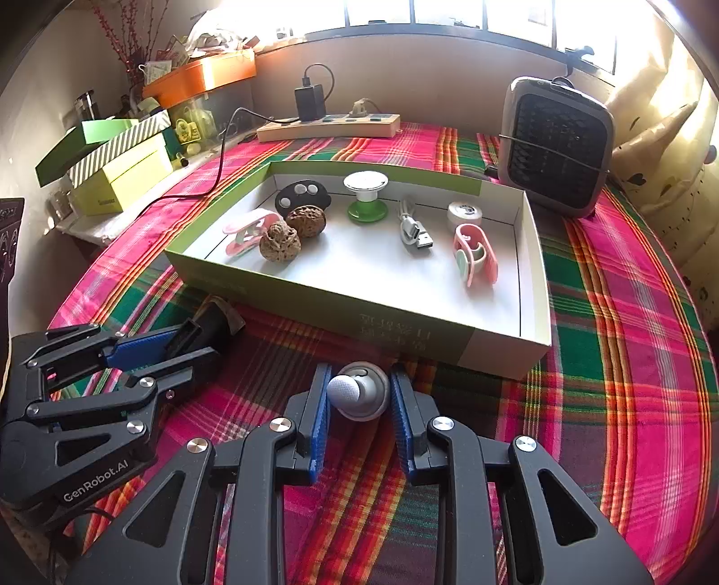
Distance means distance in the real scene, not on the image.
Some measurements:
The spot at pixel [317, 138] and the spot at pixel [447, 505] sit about 19.0 inches from each other.
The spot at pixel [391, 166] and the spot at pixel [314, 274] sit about 4.5 inches from each other.
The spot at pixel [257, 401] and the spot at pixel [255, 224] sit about 5.2 inches from each other.
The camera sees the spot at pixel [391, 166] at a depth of 8.3 inches.
